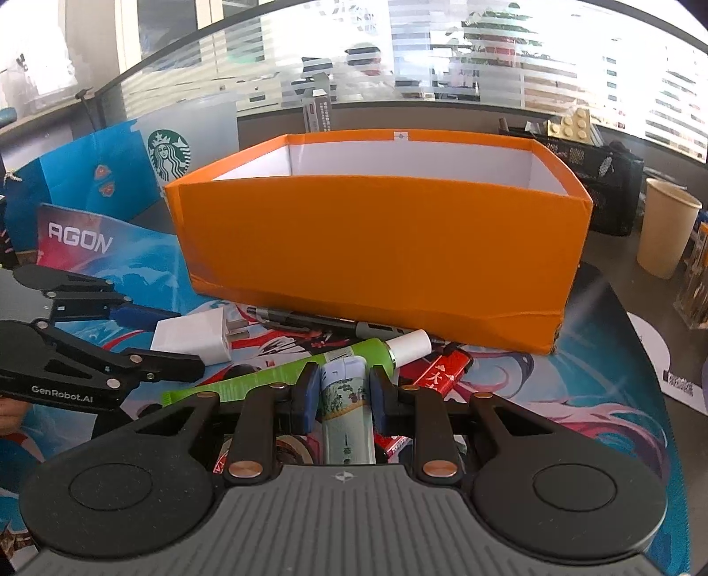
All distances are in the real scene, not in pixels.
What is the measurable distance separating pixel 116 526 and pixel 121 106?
3.402 ft

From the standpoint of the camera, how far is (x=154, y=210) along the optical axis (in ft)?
1.794

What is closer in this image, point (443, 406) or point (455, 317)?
point (443, 406)

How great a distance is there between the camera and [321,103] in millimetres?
425

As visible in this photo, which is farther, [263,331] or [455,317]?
[263,331]

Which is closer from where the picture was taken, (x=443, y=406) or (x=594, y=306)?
(x=443, y=406)

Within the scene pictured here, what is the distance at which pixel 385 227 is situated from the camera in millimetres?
170

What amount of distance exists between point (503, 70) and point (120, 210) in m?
0.686

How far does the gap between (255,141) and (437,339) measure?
21.48 inches

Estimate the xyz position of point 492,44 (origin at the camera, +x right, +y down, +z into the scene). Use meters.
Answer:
(0.215, -0.356, 0.333)

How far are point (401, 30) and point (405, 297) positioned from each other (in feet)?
1.444

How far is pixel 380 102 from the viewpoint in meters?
0.452

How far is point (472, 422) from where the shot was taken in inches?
3.08

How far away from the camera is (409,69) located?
40.7 centimetres

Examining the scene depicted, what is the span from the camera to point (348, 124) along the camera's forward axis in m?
0.492

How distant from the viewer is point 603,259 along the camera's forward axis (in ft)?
0.886

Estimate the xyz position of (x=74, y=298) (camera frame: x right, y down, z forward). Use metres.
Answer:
(-0.181, 0.003, 0.169)

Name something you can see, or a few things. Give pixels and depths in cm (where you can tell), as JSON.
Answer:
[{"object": "grey pen", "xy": [328, 321], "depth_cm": 21.8}, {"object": "green tube", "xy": [283, 379]}, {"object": "blue bag", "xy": [89, 177], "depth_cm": 41.8}, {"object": "red lighter", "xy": [443, 372], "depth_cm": 16.9}, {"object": "open orange box", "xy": [381, 239], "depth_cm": 17.5}, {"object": "pale printed lighter", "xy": [348, 412], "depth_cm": 11.2}]
